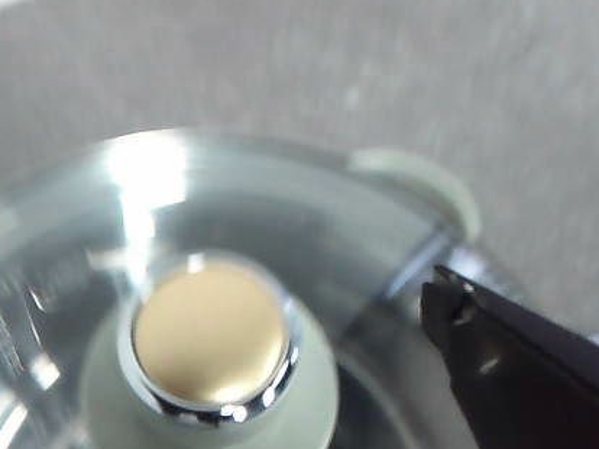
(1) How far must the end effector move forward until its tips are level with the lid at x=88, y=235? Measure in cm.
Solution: around 12.5 centimetres
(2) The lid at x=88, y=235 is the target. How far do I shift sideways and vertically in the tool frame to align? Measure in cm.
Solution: left 4.8 centimetres / down 5.2 centimetres
